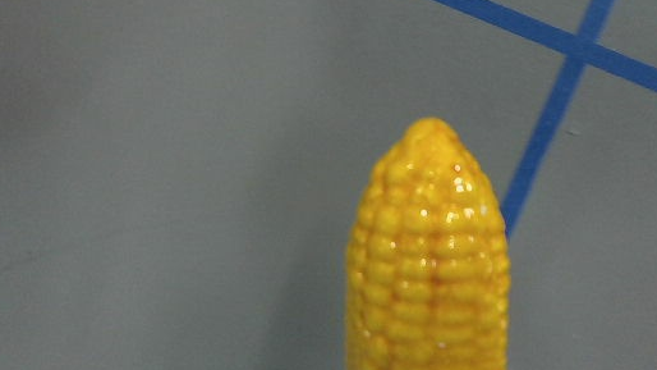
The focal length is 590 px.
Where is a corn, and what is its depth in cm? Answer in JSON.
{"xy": [426, 255], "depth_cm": 13.8}
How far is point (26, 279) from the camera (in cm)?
34.2
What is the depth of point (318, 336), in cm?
31.1
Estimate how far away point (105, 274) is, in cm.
33.3
